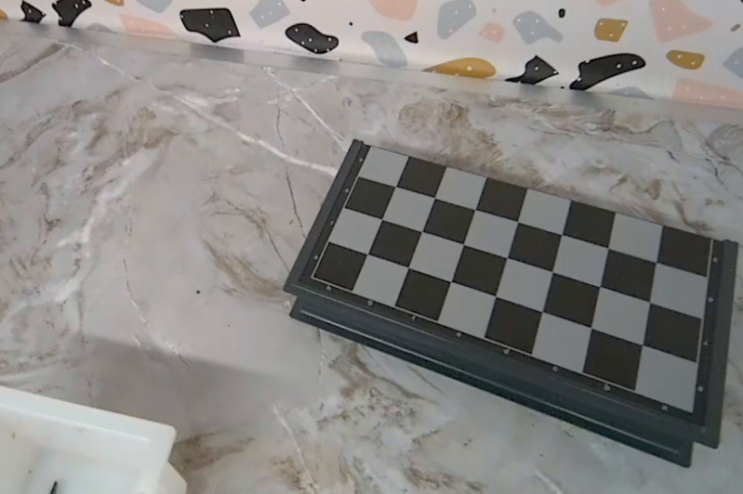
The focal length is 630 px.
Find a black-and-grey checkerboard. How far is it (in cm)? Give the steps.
Location: (453, 266)
Edges: (307, 241), (722, 357)
Size in pixels = sqrt((722 - 307)^2 + (357 - 241)^2) = 431 px
True size ≈ 24.2 cm
Depth = focal length * true size / size in pixels = 630 * 24.2 / 431 = 35.4 cm
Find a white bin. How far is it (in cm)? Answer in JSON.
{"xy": [19, 441], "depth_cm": 37.3}
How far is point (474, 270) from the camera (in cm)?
38.5
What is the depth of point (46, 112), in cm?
55.9
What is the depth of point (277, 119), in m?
0.518
